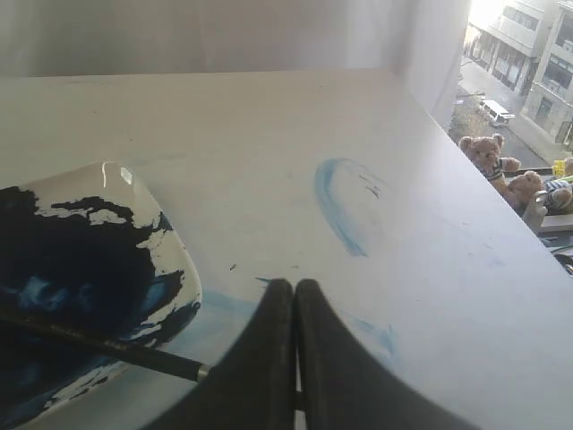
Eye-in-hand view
measured depth of pixel (438, 268) - 0.361 meters.
sensor-to-pixel (219, 160) distance - 0.482 meters.
extra depth of pixel (170, 272) over pixel (382, 380) - 0.256 meters.
estimated depth of pixel (322, 46) - 0.751 meters.
camera depth of pixel (108, 276) - 0.325 meters.
3D distance between pixel (382, 380) and pixel (322, 46) - 0.737 meters.
